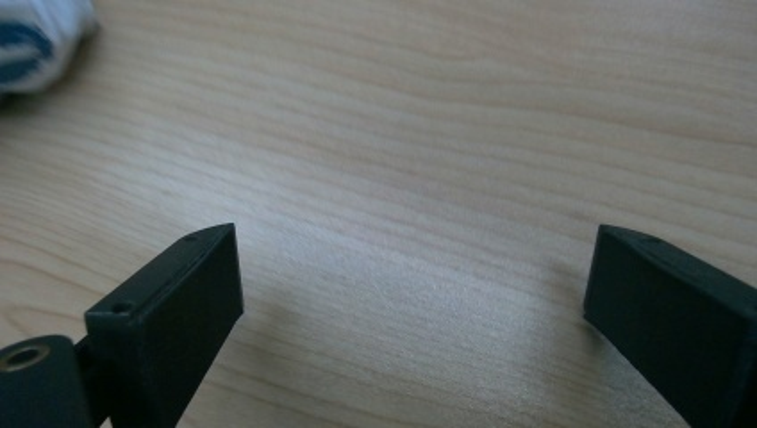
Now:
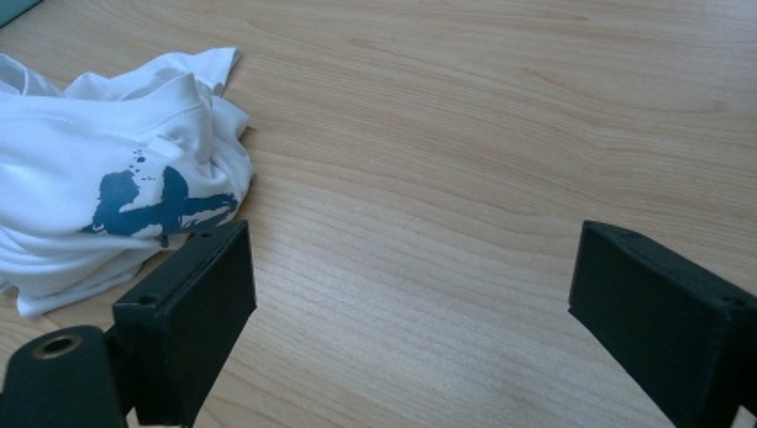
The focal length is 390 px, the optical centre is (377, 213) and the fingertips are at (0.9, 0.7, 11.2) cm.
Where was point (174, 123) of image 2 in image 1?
out of view
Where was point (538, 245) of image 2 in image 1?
[471, 93]
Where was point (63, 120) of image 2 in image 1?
out of view
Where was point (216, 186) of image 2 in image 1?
[9, 12]
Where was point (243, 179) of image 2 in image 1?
[68, 17]
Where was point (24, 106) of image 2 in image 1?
out of view
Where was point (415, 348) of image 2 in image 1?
[308, 228]
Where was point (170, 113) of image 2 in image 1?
out of view
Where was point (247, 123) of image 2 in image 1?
out of view
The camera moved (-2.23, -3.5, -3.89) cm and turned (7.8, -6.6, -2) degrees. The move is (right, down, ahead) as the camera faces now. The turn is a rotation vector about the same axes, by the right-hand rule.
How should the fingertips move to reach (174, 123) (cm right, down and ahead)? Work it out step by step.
In image 1: out of view, so can't triangulate
Depth ≈ 16.8 cm
Right of the camera ≈ -8.9 cm
Down from the camera ≈ -3.9 cm
From the fingertips = (right, down, depth) - fingertips = (-8.9, -3.9, 16.8) - (0.9, 0.7, 11.2) = (-9.8, -4.6, 5.6) cm
Would closing now pinch that exact spot? no
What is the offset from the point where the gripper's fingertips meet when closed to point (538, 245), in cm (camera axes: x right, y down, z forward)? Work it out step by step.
In image 1: (471, 93)
Lens distortion: small
Corrected for the turn = (471, 93) rotated by (-7.8, 6.6, 2) degrees = (520, 150)
Parallax in y = 150 - 245 = -95 px
Pixels from centre = 150 - 213 = -63 px
Depth = (focal length * move down - pixels from centre * move ahead) / parallax = (390 * (-3.5) - (-63) * (-3.89)) / (-95) = (-1365 - 245.07) / (-95) = -1610.07 / (-95) = 16.9 cm
Right of the camera = (x - centre x) * depth / focal length = (538 - 377) * 16.9 / 390 = 7.0 cm
Down from the camera = (y - centre y) * depth / focal length = (245 - 213) * 16.9 / 390 = 1.4 cm
From the fingertips = (right, down, depth) - fingertips = (7.0, 1.4, 16.9) - (0.9, 0.7, 11.2) = (6.1, 0.7, 5.7) cm
Would closing now pinch that exact spot? no
